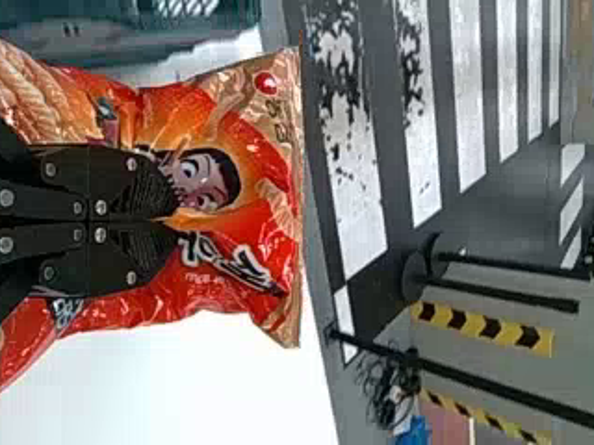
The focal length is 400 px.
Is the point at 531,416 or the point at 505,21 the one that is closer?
the point at 531,416

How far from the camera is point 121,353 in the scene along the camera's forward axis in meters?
0.432

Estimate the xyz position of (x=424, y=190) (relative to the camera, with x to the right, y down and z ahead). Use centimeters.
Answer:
(81.3, -20.8, 255.2)

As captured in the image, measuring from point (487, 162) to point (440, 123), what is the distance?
97.8cm

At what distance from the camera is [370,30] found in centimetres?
197.0

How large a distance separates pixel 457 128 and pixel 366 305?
1.513 meters

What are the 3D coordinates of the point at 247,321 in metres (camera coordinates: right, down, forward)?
(-0.067, 0.136, 0.555)

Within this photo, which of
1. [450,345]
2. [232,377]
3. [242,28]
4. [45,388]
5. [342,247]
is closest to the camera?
[242,28]

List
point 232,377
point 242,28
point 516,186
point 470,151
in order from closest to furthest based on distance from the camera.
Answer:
point 242,28, point 232,377, point 470,151, point 516,186

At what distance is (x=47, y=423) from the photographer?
0.385m

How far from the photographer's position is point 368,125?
79.90 inches

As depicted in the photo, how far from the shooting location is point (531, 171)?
174.20 inches

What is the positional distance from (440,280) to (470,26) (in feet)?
6.139

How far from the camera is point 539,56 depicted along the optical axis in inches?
166.66

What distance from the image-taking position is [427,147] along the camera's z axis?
252.5 cm

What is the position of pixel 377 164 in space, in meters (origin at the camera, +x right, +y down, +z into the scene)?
(0.430, -0.311, 2.129)

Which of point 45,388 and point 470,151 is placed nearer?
point 45,388

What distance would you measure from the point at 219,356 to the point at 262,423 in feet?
0.485

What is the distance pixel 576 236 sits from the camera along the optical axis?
7.061 m

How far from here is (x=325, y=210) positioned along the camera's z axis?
1.847m

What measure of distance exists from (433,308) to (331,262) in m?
0.932

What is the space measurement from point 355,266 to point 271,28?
3.853 feet

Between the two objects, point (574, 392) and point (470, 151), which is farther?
point (470, 151)
